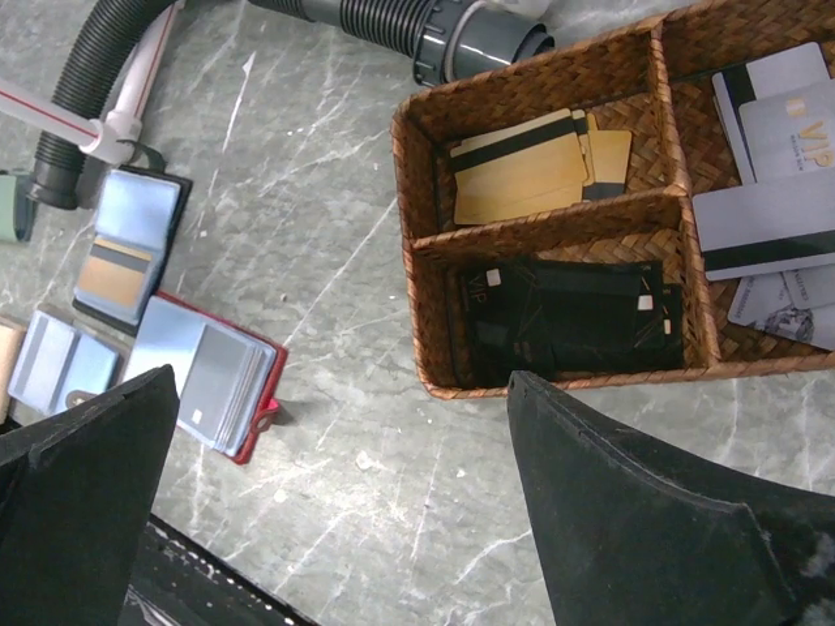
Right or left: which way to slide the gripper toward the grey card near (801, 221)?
right
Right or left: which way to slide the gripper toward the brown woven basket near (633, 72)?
right
